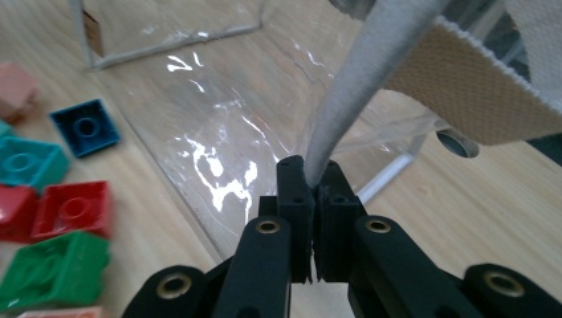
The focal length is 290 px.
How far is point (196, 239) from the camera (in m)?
0.189
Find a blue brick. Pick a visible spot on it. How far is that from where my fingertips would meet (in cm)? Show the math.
Where the fingertips would meet: pixel (303, 176), depth ≈ 11.2 cm
Blue brick: pixel (82, 122), depth ≈ 20.5 cm
Ahead = object depth - fingertip depth = 20.5 - 11.2 = 9.3 cm
Right of the fingertips ≈ -15.0 cm
Down from the fingertips ≈ -3.3 cm
Distance = √(ahead² + right² + down²) = √(9.3² + (-15.0)² + (-3.3)²) = 18.0 cm
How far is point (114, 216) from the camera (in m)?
0.185
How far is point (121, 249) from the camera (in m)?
0.175
